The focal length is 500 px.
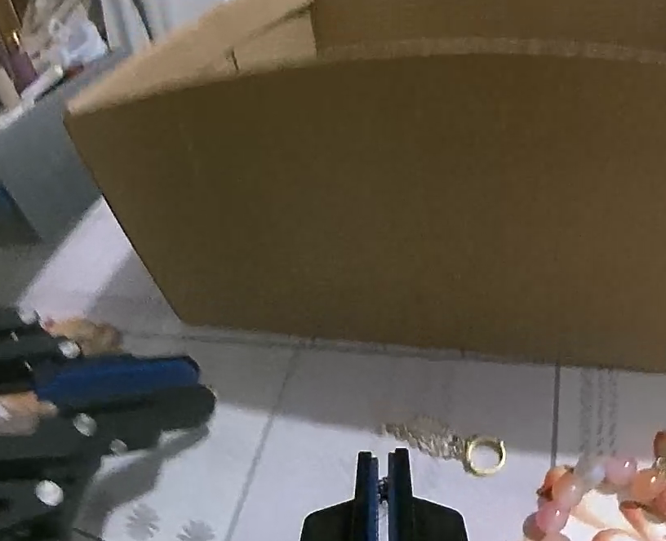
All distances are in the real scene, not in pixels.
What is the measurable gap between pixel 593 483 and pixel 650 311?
0.179 feet

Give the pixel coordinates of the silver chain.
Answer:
[432,439]

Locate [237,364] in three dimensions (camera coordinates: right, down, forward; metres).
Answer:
(-0.039, 0.038, 0.201)

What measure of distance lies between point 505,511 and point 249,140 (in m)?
0.130

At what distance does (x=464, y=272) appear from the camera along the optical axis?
0.474ft

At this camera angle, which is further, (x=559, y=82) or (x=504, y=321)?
(x=504, y=321)

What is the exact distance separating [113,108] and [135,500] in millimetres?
138

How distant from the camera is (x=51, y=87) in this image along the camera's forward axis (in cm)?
133.5

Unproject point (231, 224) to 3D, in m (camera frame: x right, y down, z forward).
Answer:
(-0.034, -0.016, 0.164)

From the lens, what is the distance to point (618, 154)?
9.9 centimetres

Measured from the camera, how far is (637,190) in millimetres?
103

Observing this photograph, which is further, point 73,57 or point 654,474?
point 73,57

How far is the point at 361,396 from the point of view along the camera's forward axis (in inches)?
6.85

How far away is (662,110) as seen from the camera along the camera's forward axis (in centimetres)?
8.7

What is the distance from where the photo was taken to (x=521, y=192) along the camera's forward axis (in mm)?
117

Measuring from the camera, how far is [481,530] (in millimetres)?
127

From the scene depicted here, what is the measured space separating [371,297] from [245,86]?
8.1 cm

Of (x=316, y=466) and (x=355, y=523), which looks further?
(x=316, y=466)
